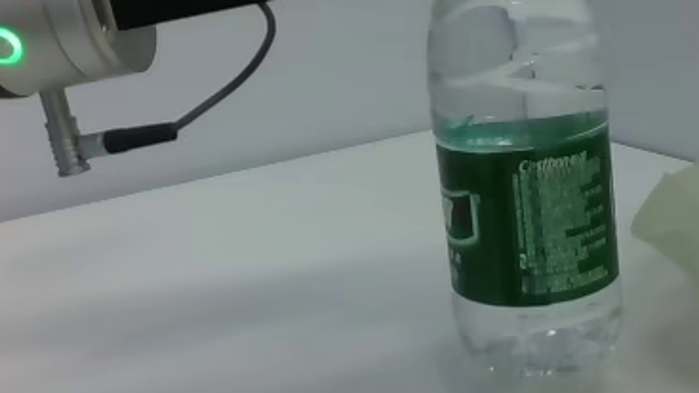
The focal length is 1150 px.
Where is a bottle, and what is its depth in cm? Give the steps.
Pixel: (515, 46)
Endpoints: (440, 172), (609, 157)
Apparent size = √((609 − 440)² + (172 − 157)²) = 170 px
Real size ≈ 6.0 cm
Distance = focal length × real size / apparent size = 1150 × 6.0 / 170 = 40.6 cm
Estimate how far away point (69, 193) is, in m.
0.80
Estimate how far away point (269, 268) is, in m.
0.61
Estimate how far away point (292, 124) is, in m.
0.86
